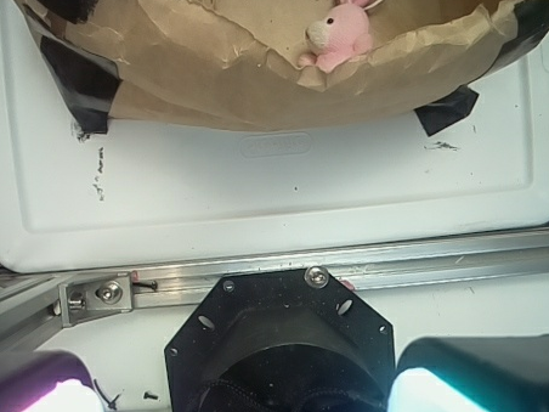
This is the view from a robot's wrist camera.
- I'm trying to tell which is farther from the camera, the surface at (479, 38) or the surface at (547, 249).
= surface at (547, 249)
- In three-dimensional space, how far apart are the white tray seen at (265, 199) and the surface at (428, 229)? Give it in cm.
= 11.7
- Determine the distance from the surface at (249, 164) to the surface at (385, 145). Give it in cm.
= 9.7
